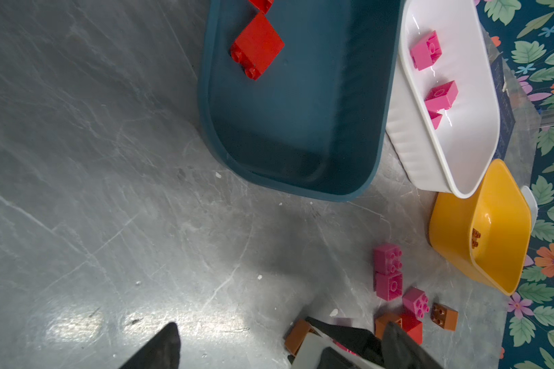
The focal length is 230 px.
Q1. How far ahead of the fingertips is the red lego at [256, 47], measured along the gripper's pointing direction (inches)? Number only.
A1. 6.7

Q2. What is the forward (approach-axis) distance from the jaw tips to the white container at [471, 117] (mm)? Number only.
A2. 314

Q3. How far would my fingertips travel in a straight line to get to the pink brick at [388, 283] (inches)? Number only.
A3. 9.8

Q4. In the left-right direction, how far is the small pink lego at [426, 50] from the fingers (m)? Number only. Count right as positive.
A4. 0.190

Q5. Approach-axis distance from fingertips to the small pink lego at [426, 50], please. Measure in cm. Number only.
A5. 30.0

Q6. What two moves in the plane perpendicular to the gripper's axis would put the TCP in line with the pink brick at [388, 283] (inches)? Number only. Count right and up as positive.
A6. (5.3, -5.3)

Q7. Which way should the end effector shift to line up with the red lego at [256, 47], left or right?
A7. left

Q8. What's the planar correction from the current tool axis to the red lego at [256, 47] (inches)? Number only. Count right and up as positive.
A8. (-1.0, 4.5)

